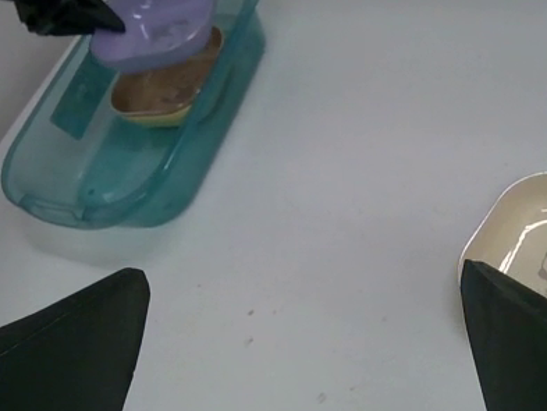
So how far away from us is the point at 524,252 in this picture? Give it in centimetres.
The depth is 43.3 cm.
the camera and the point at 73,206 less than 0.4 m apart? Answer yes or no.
no
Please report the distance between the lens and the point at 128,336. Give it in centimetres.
The point at 128,336 sits about 13.8 cm away.
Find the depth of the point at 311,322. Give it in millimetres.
I'd say 487 mm.
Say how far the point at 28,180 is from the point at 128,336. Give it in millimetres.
Close to 583 mm.
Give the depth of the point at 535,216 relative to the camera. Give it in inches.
I'd estimate 17.5 in.
